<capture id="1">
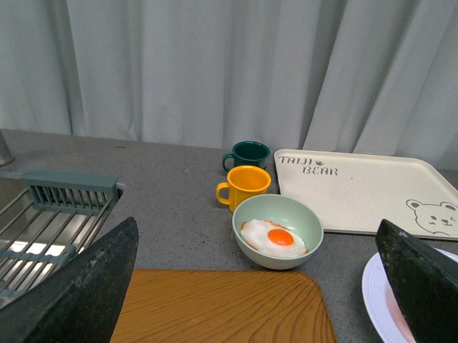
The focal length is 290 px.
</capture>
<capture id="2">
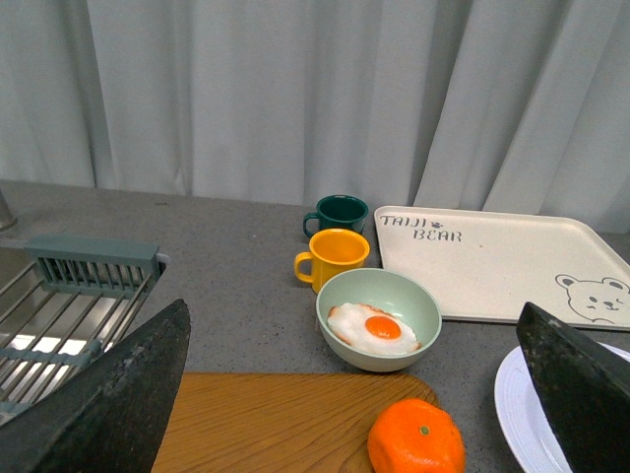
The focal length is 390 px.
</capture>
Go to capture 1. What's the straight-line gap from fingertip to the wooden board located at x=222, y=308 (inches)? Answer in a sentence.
Measured at the fingertips, my distance to the wooden board located at x=222, y=308 is 11 in.
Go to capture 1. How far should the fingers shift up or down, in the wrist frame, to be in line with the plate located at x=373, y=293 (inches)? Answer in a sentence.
From the hand camera's perspective, the plate located at x=373, y=293 is offset from the gripper centerline by 10 in down.
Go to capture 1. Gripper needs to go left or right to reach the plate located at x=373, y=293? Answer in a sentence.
In the photo, the plate located at x=373, y=293 is found to the right of the gripper.
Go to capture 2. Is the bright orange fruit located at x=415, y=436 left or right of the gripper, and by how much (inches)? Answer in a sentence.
To line the gripper up with the bright orange fruit located at x=415, y=436, it needs to move 3 in to the right.
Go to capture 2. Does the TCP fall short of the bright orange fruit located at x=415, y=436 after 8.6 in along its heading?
Nope
